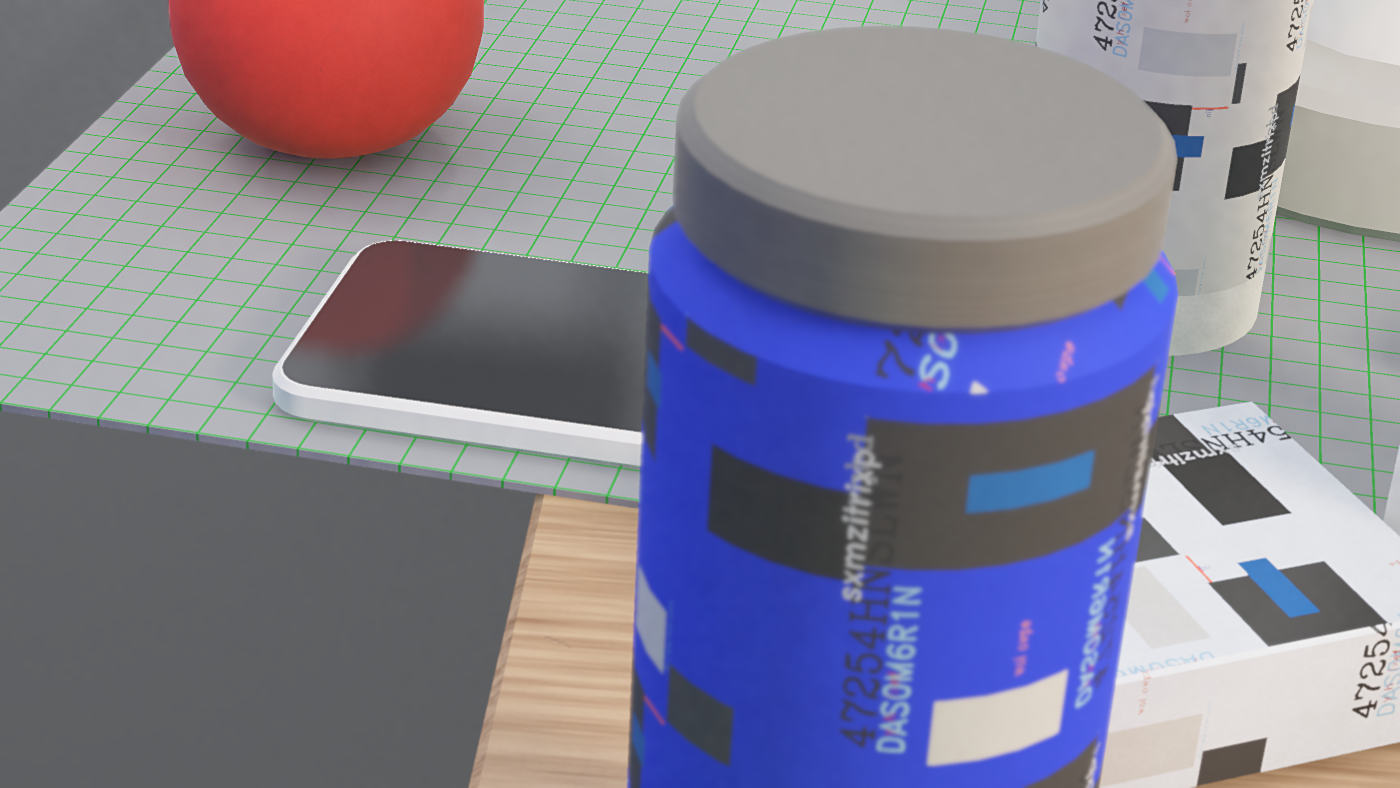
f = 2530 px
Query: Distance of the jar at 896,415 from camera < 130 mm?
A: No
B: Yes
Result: A
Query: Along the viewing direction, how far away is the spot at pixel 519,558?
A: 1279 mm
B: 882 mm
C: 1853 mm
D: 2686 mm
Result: C
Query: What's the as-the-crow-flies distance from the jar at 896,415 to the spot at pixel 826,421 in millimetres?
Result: 8 mm
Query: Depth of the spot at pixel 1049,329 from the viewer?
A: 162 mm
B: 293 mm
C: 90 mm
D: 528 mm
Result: B
